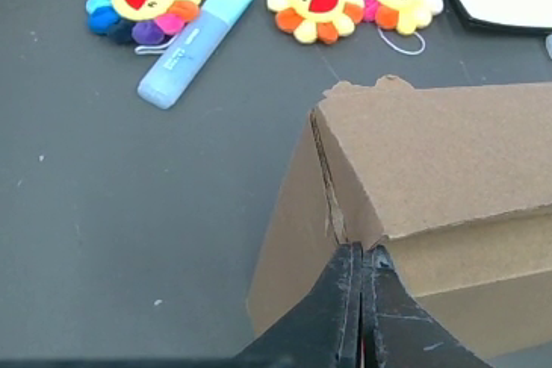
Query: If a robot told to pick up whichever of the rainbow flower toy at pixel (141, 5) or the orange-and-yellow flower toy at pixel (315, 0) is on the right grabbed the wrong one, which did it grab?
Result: The rainbow flower toy
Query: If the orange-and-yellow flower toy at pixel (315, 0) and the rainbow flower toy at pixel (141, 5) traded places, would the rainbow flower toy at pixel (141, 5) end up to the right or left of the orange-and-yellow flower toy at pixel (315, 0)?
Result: Right
